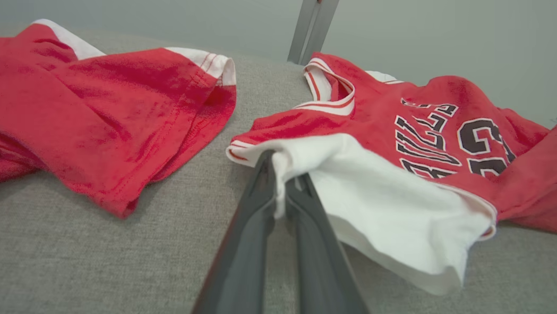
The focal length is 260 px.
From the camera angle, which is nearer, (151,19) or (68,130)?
(68,130)

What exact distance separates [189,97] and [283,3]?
0.49m

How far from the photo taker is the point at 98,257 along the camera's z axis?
130mm

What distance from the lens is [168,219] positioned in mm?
152

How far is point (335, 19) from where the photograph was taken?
1.986 ft

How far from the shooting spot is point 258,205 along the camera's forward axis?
0.08 m

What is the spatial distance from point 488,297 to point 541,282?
5.9 cm

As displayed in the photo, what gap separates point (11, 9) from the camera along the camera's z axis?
1.685 ft

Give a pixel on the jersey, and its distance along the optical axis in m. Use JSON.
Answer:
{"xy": [383, 113], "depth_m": 0.256}

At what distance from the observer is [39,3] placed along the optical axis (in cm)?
51.5

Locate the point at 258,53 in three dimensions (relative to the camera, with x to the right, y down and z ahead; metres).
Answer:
(-0.051, -0.267, 0.654)

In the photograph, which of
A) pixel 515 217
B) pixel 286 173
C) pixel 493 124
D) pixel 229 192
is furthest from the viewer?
pixel 493 124

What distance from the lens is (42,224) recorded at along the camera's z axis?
0.435 feet

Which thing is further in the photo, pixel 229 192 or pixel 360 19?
pixel 360 19

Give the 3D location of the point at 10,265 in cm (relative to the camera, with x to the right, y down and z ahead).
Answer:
(-12.9, 5.3, 11.7)

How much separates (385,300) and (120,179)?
0.554 ft

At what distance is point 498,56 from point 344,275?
94.3cm

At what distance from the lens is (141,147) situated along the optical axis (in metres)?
0.17
